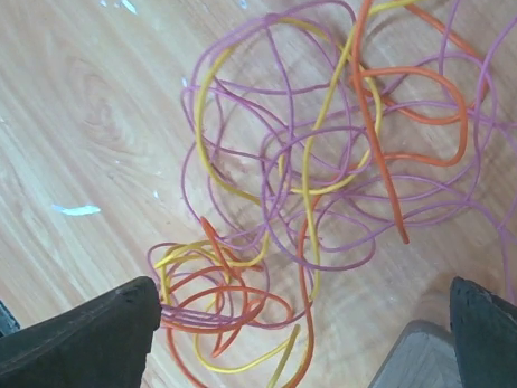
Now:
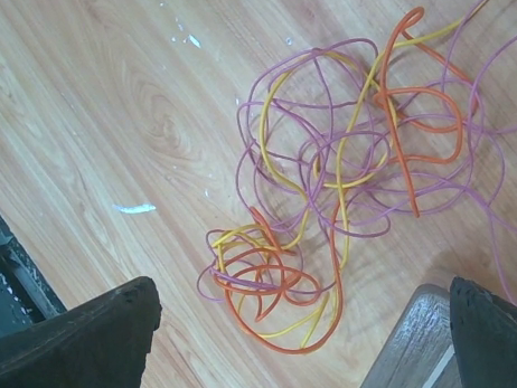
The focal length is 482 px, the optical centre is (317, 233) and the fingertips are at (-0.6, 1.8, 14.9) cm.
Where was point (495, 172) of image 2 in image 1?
[509, 177]
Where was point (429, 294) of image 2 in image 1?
[423, 332]
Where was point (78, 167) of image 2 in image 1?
[10, 160]
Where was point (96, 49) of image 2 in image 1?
[14, 15]
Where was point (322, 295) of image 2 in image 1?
[295, 322]
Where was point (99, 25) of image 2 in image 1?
out of view
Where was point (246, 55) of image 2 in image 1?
[192, 22]
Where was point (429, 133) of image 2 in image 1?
[423, 124]
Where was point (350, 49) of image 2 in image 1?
[321, 14]
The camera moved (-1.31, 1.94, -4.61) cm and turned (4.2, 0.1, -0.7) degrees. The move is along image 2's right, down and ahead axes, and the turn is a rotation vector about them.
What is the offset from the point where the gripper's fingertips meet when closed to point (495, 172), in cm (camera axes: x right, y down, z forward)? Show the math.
In image 1: (509, 177)
Lens distortion: small
Without the rotation = (509, 177) rotated by (-4.2, -0.1, 0.7) degrees = (507, 215)
Disparity in y = 215 - 172 = 43 px
Pixels from centre = 215 - 233 = -18 px
Depth = (focal length * move down - pixels from centre * move ahead) / disparity = (482 * 1.94 - (-18) * (-4.61)) / 43 = (935.08 - 82.98) / 43 = 852.1 / 43 = 19.8 cm
Right of the camera = (x - centre x) * depth / focal length = (495 - 317) * 19.8 / 482 = 7.3 cm
Down from the camera = (y - centre y) * depth / focal length = (172 - 233) * 19.8 / 482 = -2.5 cm
From the fingertips = (right, down, depth) - fingertips = (7.3, -2.5, 19.8) - (-0.6, 1.8, 14.9) = (7.9, -4.3, 4.9) cm
Between the fingers? no
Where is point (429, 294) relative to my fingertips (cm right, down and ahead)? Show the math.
In image 1: (423, 332)
Lens distortion: small
Without the rotation = (423, 332) rotated by (-4.2, -0.1, 0.7) degrees = (423, 371)
Disparity in y = 371 - 294 = 77 px
Pixels from centre = 371 - 233 = 138 px
Depth = (focal length * move down - pixels from centre * move ahead) / disparity = (482 * 1.94 - 138 * (-4.61)) / 77 = (935.08 - (-636.18)) / 77 = 1571.26 / 77 = 20.4 cm
Right of the camera = (x - centre x) * depth / focal length = (429 - 317) * 20.4 / 482 = 4.7 cm
Down from the camera = (y - centre y) * depth / focal length = (294 - 233) * 20.4 / 482 = 2.6 cm
From the fingertips = (right, down, depth) - fingertips = (4.7, 2.6, 20.4) - (-0.6, 1.8, 14.9) = (5.3, 0.8, 5.5) cm
Between the fingers? no
